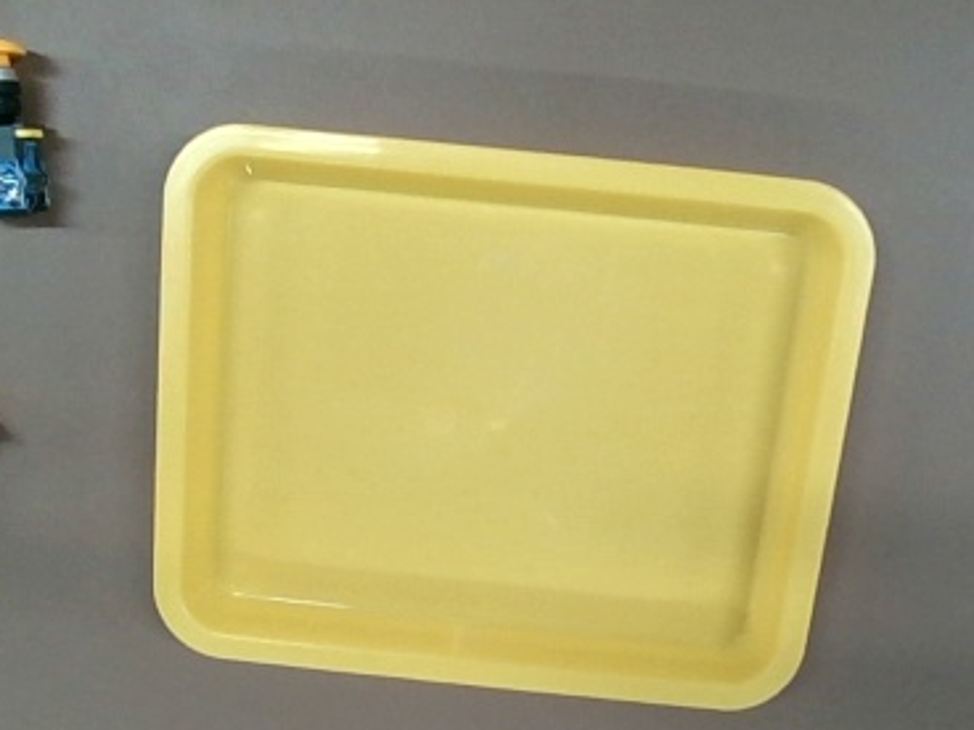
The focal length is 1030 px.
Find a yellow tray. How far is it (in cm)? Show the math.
Position in the image: (504, 408)
Endpoints: (159, 384), (841, 452)
Span in pixels = √((841 − 159)² + (452 − 384)²) = 685 px
Real span ≈ 33.1 cm
Distance = focal length × real span / span in pixels = 1030 × 33.1 / 685 = 49.8 cm
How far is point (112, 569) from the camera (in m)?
0.550
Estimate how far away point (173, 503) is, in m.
0.506
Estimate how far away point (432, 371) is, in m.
0.517
